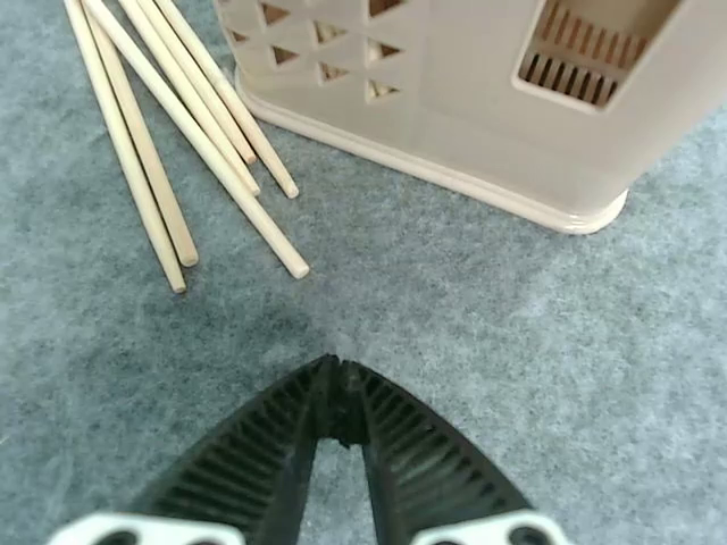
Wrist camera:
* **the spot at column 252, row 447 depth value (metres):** 0.10
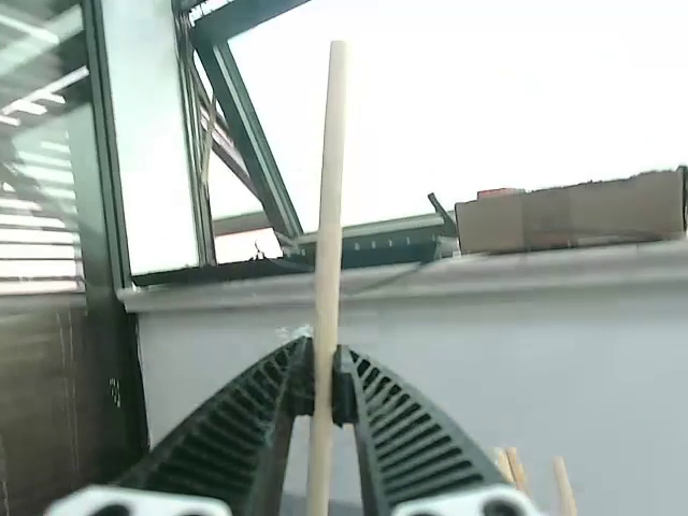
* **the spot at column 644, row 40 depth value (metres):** 0.68
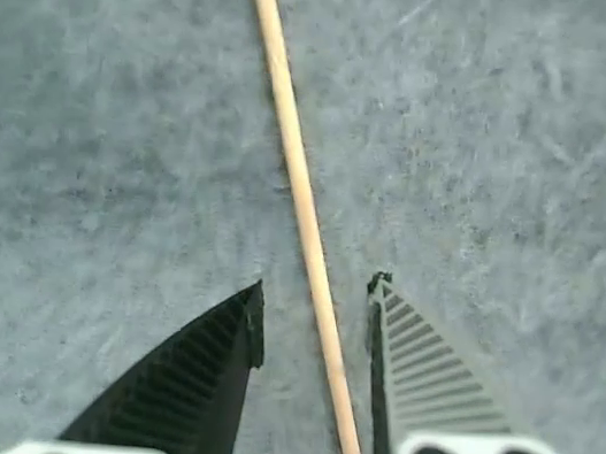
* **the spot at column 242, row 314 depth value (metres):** 0.12
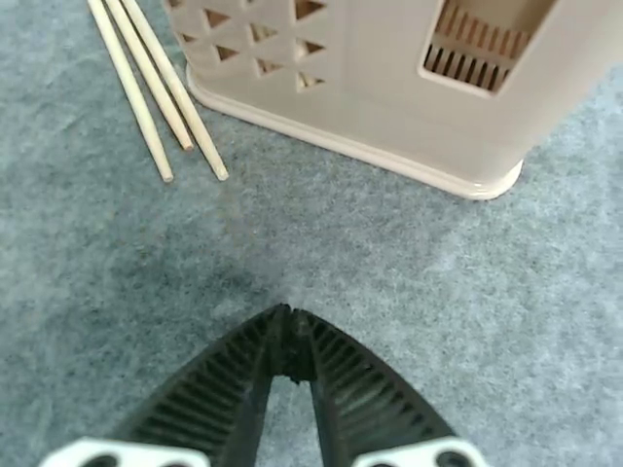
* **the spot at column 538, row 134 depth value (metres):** 0.14
